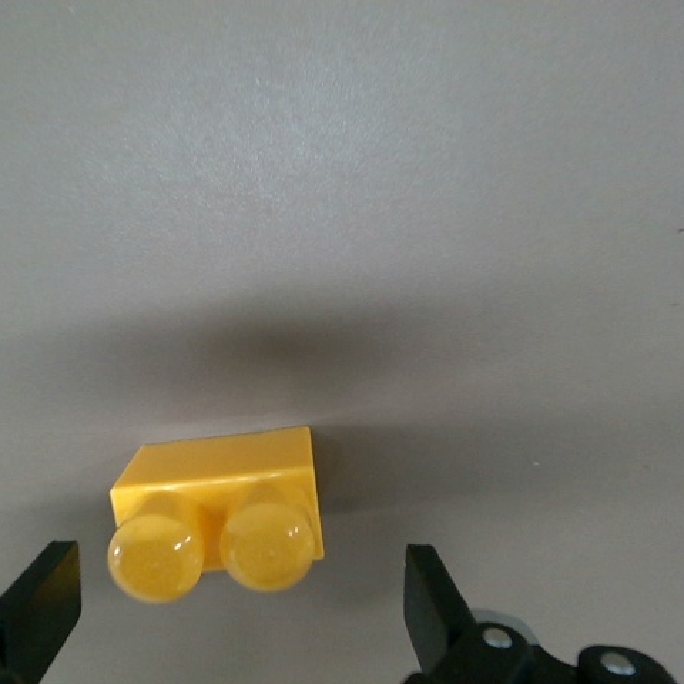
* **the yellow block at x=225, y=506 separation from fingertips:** 1.6 cm
